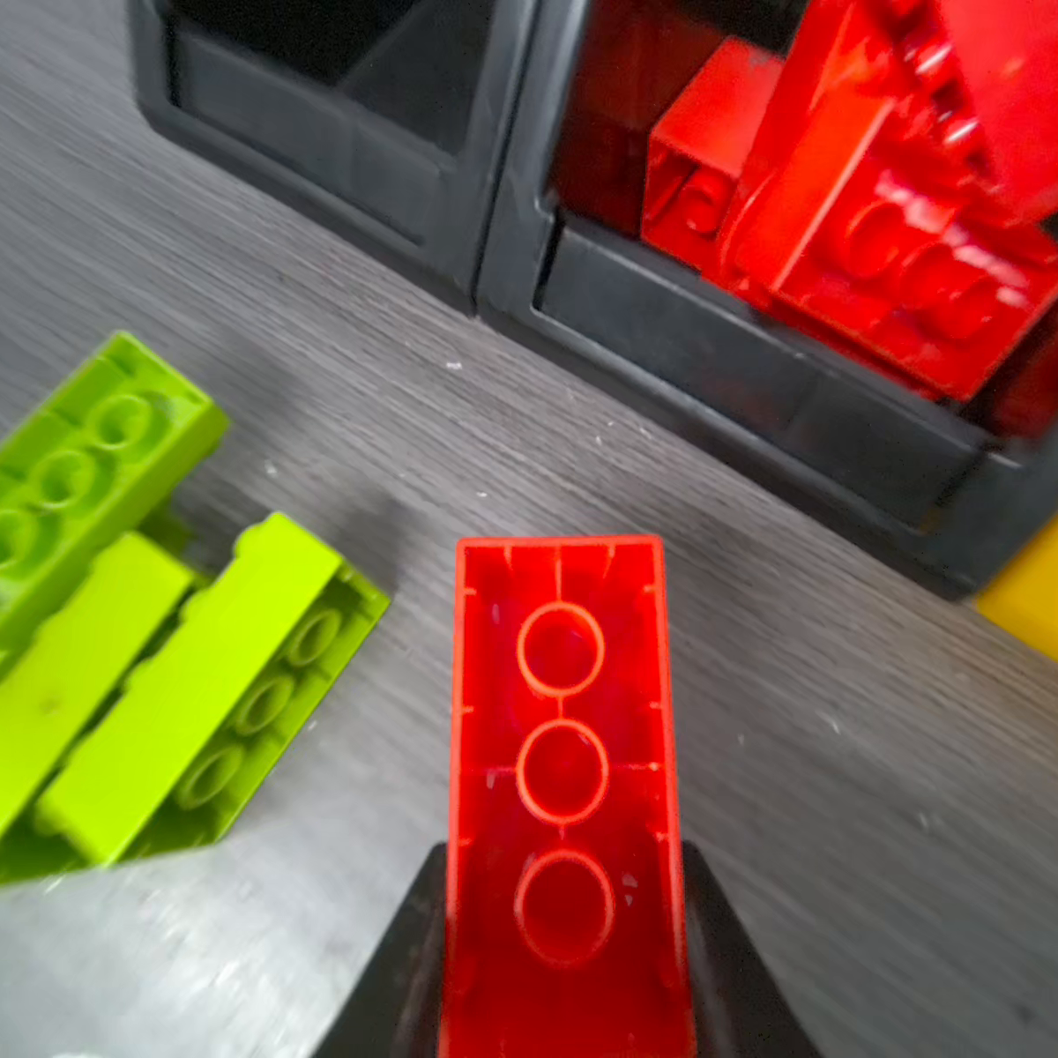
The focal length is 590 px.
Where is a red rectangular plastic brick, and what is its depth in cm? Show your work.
Pixel: (564, 897)
Endpoints: (451, 797), (676, 797)
Size in pixels = 676 − 451 = 225 px
True size ≈ 3.0 cm
Distance = focal length × true size / size in pixels = 590 × 3.0 / 225 = 7.9 cm
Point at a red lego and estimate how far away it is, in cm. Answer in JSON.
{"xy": [705, 130], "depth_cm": 14.6}
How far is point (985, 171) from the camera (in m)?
0.133
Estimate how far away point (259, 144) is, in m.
0.156
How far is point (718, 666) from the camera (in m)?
0.141
